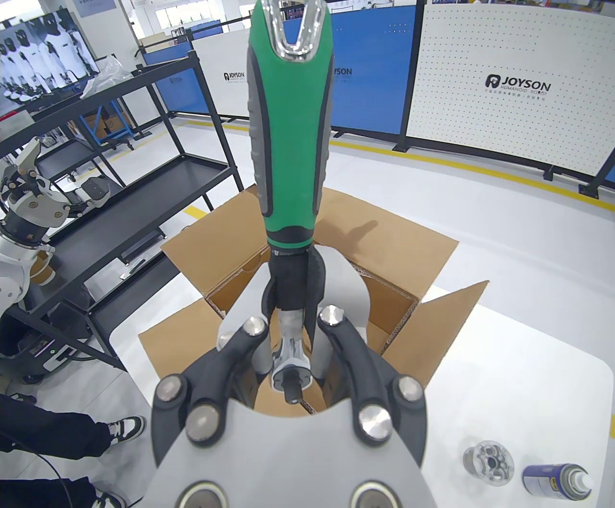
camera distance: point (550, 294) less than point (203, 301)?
No.
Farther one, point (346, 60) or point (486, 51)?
Point (346, 60).
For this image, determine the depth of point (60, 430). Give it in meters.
About 0.685 m.
